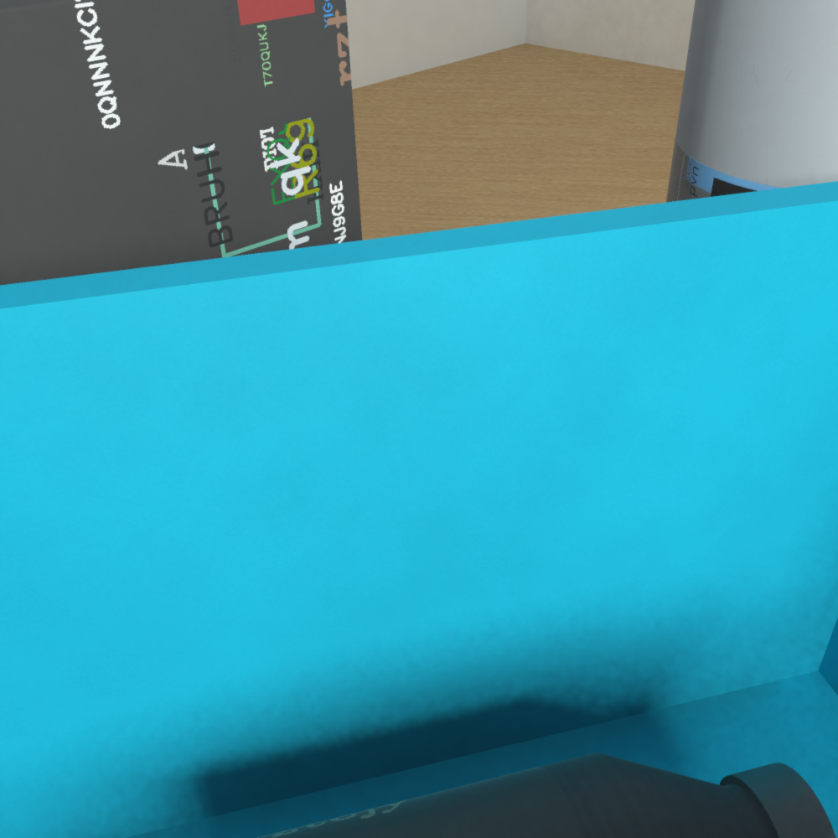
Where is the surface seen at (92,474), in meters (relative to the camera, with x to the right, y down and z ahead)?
(-0.067, 0.011, 0.177)

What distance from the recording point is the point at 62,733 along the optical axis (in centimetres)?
21.6

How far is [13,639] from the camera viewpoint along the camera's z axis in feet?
0.642

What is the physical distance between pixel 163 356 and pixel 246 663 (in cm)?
9.1

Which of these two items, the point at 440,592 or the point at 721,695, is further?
the point at 721,695

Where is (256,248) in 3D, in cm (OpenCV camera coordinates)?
(-5.5, -5.8, 29.2)

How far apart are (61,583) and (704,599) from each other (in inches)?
6.82

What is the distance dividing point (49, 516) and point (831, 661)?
9.45 inches

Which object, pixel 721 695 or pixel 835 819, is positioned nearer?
pixel 835 819

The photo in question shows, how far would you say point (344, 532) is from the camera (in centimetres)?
20.2

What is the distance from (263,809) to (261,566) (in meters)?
0.095

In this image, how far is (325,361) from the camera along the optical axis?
0.175 metres

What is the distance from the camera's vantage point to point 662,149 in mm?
2805

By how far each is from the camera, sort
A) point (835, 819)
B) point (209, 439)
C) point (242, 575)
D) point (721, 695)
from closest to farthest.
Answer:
point (209, 439) < point (242, 575) < point (835, 819) < point (721, 695)

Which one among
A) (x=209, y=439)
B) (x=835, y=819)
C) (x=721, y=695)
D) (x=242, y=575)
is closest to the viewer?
(x=209, y=439)

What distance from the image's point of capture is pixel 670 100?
3267 millimetres

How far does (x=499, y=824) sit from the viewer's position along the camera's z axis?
183mm

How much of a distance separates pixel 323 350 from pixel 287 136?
0.444 ft

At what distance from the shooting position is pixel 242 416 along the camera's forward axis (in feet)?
0.583

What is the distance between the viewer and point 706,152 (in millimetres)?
246

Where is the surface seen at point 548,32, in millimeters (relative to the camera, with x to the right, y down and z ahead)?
(605, -1809, 4031)

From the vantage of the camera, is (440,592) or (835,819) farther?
(835,819)

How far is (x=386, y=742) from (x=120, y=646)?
0.286 feet
